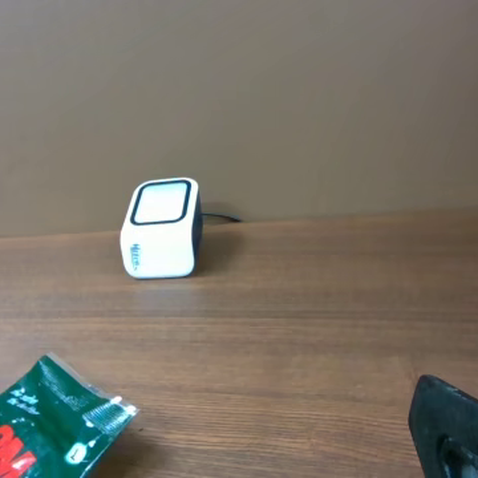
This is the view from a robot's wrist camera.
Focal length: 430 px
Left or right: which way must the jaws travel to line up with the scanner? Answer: Left
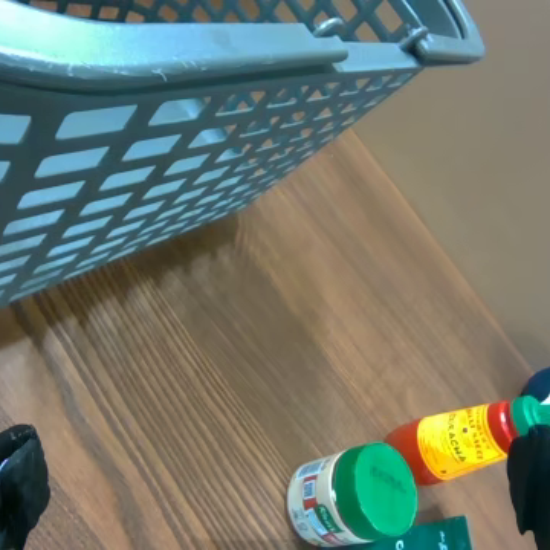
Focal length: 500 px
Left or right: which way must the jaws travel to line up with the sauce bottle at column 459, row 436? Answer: Right
